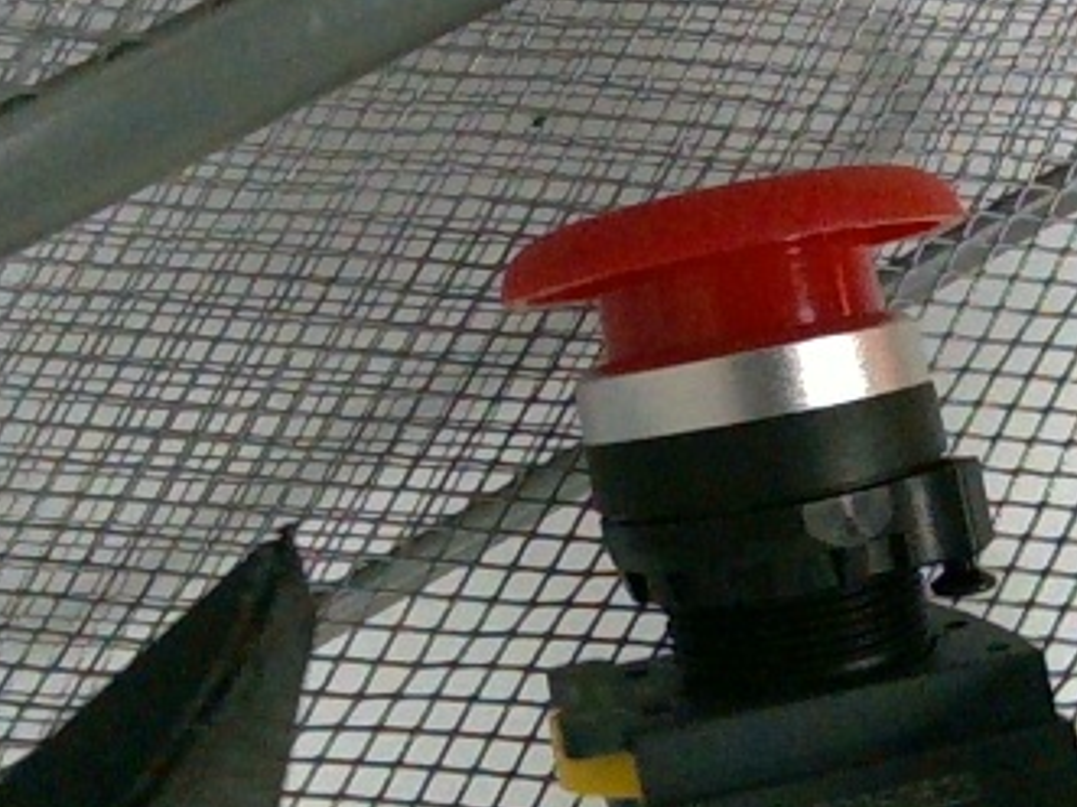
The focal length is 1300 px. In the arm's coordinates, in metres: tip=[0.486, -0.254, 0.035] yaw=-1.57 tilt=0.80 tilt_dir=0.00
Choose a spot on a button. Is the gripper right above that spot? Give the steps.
Button: pixel (753, 261)
Where the gripper would land: (685, 549)
Error right in the picture ≈ 0.005 m
Error up in the picture ≈ 0.021 m
Picture right, in the arm's axes = (cos(yaw), sin(yaw)) = (cos(-1.57), sin(-1.57)) = (0.001, -1.000)
Picture up, in the arm's axes = (-sin(yaw), cos(yaw)) = (1.000, 0.001)
Move = error right · picture right + error up · picture up = 0.005 · (0.001, -1.000) + 0.021 · (1.000, 0.001) = (0.021, -0.005) m
New position = tip + move = (0.486, -0.254) + (0.021, -0.005) = (0.507, -0.259) m
Distance to move = √(0.021² + (-0.005)²) = 0.022 m
Lined up (within 0.02 m)? 0.022 ≥ 0.02, so no
